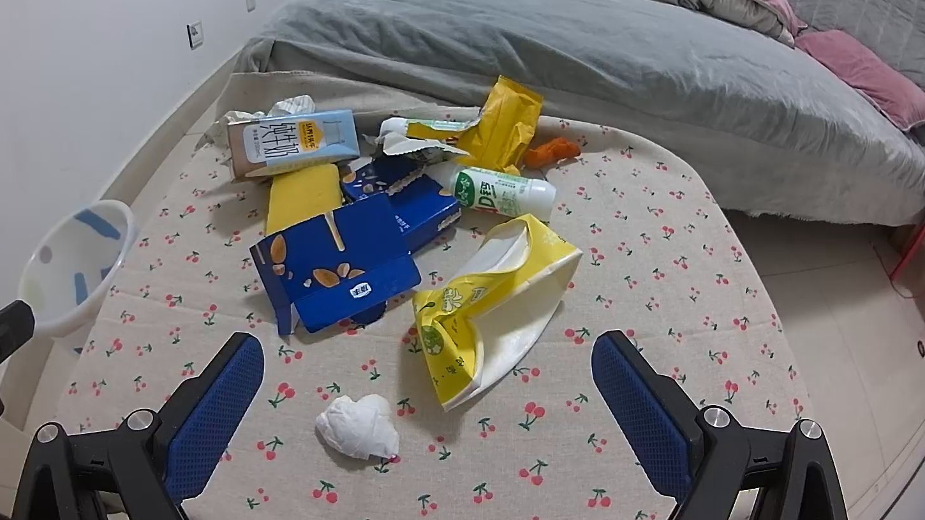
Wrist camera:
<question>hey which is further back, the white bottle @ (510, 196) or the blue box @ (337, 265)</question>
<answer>the white bottle</answer>
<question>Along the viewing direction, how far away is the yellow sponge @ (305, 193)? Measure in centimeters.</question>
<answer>30.1 centimeters</answer>
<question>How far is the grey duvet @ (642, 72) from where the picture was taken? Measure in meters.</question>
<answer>0.388 meters</answer>
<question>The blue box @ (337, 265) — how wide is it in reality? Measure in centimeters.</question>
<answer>7.1 centimeters</answer>
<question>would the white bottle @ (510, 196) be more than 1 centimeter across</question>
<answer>yep</answer>
